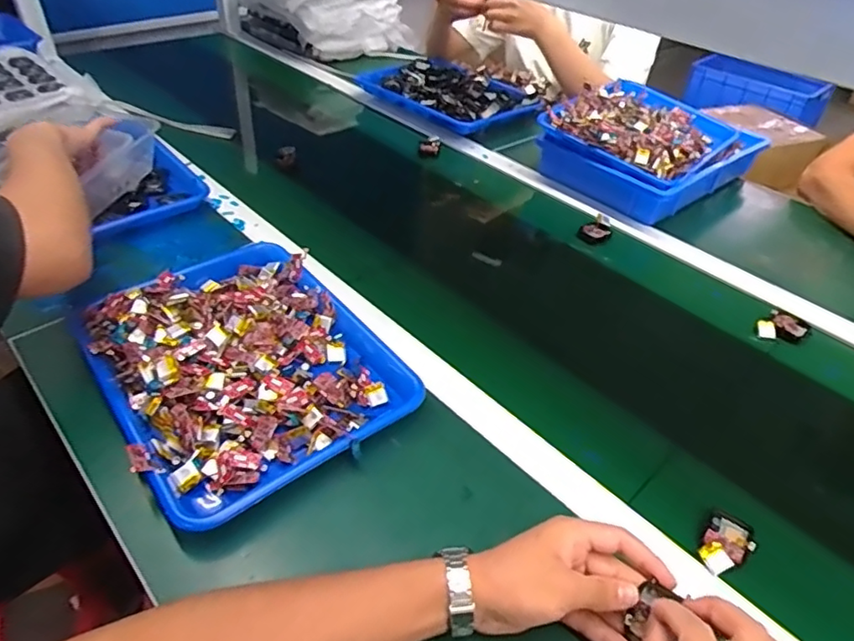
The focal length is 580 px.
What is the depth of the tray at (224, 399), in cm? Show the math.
Edge pixels: (162, 512), (412, 370)
True span ≈ 30.1 cm
Apparent span = √((412 − 162)² + (512 − 370)²) = 288 px
Distance = focal length × true span / apparent span = 580 × 30.1 / 288 = 60.6 cm
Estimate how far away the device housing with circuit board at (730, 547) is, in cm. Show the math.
Edge pixels: (740, 521), (712, 574)
True span ≈ 5.0 cm
Apparent span = √((740 − 712)² + (574 − 521)²) = 60 px
Distance = focal length × true span / apparent span = 580 × 5.0 / 60 = 48.3 cm
